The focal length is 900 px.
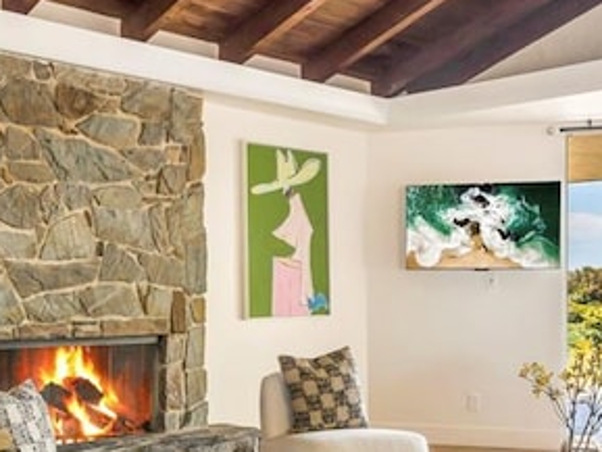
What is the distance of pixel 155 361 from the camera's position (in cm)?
561

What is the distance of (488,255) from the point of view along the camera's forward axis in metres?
7.05

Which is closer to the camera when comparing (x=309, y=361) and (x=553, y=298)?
(x=309, y=361)

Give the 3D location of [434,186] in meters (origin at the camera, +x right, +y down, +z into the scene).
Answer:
(1.04, -0.30, 7.24)

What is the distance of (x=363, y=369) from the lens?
24.2 feet

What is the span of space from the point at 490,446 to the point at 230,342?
7.37 feet

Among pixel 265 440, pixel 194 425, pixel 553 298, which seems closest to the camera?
pixel 265 440

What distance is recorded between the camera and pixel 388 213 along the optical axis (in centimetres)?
745

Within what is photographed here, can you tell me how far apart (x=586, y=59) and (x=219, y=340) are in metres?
3.27

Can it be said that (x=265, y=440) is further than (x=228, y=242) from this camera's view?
No

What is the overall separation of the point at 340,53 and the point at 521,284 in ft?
7.58

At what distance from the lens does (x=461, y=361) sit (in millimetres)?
7196

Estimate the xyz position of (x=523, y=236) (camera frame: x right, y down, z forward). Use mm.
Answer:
(1682, 89, 6986)

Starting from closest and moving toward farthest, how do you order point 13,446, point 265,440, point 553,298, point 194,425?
point 13,446, point 265,440, point 194,425, point 553,298

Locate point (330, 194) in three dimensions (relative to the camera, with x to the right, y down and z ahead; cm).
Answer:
(22, -24, 715)

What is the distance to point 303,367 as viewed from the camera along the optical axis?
4.85 metres

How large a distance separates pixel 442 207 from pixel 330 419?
289cm

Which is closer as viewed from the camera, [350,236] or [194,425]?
[194,425]

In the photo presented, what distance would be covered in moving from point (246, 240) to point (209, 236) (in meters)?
0.34

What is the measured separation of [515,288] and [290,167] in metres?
2.01

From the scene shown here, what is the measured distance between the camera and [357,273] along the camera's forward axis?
740 centimetres

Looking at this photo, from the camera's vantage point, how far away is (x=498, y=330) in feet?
23.4

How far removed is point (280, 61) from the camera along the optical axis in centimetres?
658
